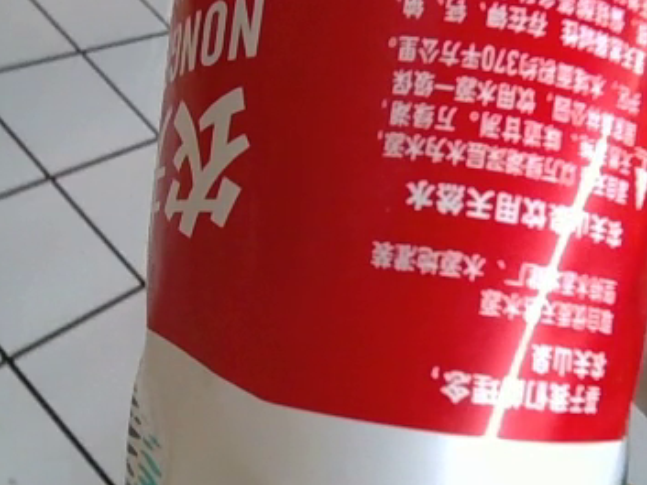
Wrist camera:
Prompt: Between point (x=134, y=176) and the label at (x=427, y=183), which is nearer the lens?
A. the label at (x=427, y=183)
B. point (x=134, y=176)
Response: A

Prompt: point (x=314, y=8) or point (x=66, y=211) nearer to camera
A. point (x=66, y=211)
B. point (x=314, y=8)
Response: B

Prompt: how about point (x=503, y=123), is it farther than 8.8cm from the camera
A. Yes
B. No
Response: B

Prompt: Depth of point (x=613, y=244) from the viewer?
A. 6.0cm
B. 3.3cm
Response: A

